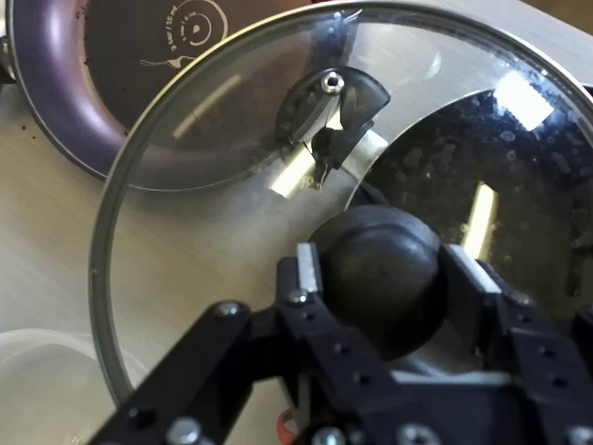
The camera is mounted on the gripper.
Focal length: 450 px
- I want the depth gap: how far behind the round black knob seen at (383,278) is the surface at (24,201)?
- roughly 0.318 meters
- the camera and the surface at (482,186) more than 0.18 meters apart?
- yes
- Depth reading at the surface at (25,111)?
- roughly 0.465 meters
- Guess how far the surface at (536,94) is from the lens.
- roughly 0.216 meters
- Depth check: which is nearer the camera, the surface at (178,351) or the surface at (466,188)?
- the surface at (178,351)
